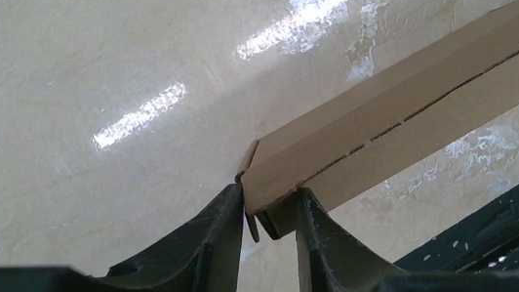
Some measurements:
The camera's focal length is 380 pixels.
Input: How far forward must the end effector still travel before its fingertips draw level with the cardboard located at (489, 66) in millimetres? Roughly is fine.
Output: 34mm.
Input: How far to the left or right of where the gripper is pointing is the cardboard in millimetres? Roughly is fine.
Output: Right: 85mm.
